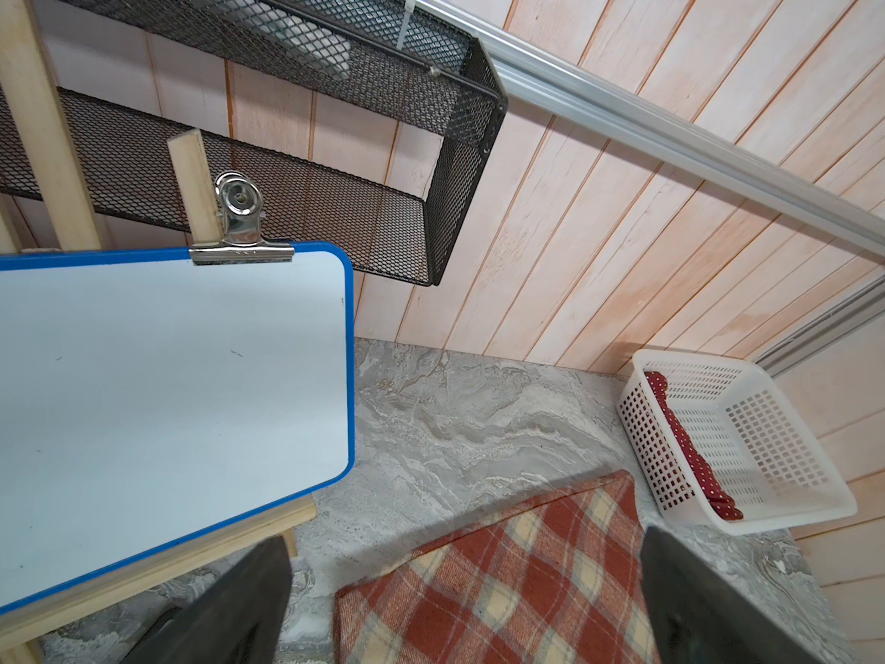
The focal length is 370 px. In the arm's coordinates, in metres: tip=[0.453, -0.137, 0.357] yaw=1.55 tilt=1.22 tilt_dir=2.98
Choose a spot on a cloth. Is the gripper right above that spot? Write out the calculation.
Cloth: pixel (523, 589)
Going straight down, the gripper lands at: (333, 650)
Gap right in the image ≈ 0.188 m
Gap up in the image ≈ 0.052 m
Image right, in the arm's axes = (cos(yaw), sin(yaw)) = (cos(1.55), sin(1.55)) = (0.021, 1.000)
Image up, in the arm's axes = (-sin(yaw), cos(yaw)) = (-1.000, 0.021)
Move = gap right · image right + gap up · image up = 0.188 · (0.021, 1.000) + 0.052 · (-1.000, 0.021) = (-0.048, 0.189) m
Target = tip + move = (0.453, -0.137) + (-0.048, 0.189) = (0.405, 0.052) m
Length of the move = √((-0.048)² + 0.189²) = 0.195 m
Lined up (within 0.02 m)? 0.195 ≥ 0.02, so no
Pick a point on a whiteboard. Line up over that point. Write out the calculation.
Whiteboard: pixel (147, 390)
Going straight down, the gripper lands at: (333, 650)
Gap right in the image ≈ -0.147 m
Gap up in the image ≈ 0.100 m
Image right, in the arm's axes = (cos(yaw), sin(yaw)) = (cos(1.55), sin(1.55)) = (0.021, 1.000)
Image up, in the arm's axes = (-sin(yaw), cos(yaw)) = (-1.000, 0.021)
Move = gap right · image right + gap up · image up = -0.147 · (0.021, 1.000) + 0.100 · (-1.000, 0.021) = (-0.103, -0.145) m
Target = tip + move = (0.453, -0.137) + (-0.103, -0.145) = (0.350, -0.282) m
Length of the move = √((-0.103)² + (-0.145)²) = 0.178 m
Lined up before the move (within 0.02 m)? 0.178 ≥ 0.02, so no
